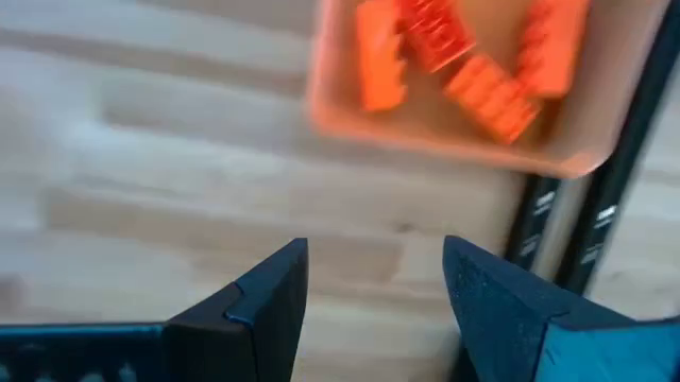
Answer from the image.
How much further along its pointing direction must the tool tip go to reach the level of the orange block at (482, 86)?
6.1 inches more.
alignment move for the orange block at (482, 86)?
The move is 3.3 inches right and 1.6 inches up.
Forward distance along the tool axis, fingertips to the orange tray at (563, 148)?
Approximately 5.5 inches.
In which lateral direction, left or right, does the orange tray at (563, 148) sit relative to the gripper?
It's right for the orange tray at (563, 148).
